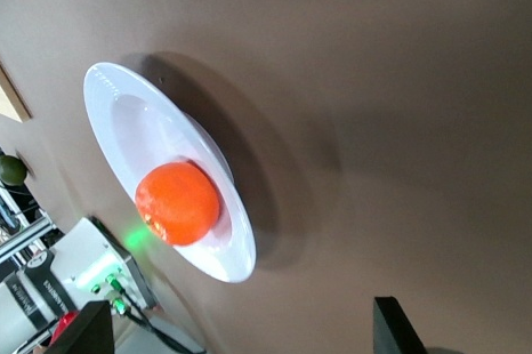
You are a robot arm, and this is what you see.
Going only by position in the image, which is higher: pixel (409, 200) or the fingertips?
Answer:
In the image, pixel (409, 200) appears higher than the fingertips.
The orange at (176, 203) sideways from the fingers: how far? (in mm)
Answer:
Close to 65 millimetres left.
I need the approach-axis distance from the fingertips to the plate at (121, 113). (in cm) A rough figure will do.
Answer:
About 25 centimetres, forward only.
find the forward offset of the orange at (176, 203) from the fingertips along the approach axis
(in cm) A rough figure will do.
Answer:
About 19 centimetres, forward only.
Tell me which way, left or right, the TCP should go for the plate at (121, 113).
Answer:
From what I can see, left.
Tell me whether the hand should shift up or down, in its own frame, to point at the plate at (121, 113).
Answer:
Go up.
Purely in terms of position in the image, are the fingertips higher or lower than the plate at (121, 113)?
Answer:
The fingertips are lower in the image.
